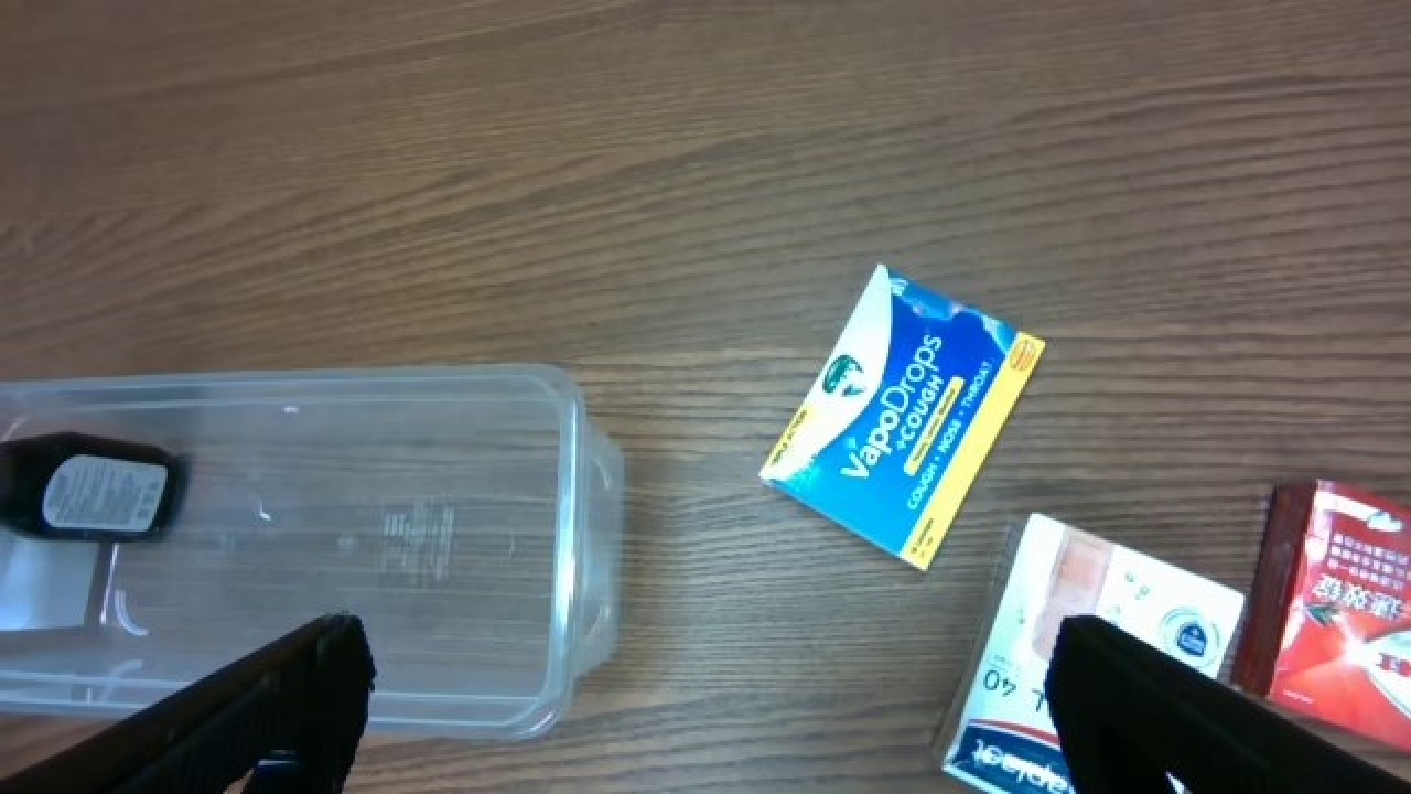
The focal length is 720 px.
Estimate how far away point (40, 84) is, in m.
0.50
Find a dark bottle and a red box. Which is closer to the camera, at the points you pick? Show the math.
Dark bottle: at (84, 484), depth: about 34.8 cm
Red box: at (1326, 649), depth: about 26.4 cm
Compare the depths: 26.4 < 34.8
Closer to the camera: red box
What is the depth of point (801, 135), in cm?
38.4
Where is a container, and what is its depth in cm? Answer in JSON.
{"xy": [400, 499], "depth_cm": 37.6}
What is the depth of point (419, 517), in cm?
37.1
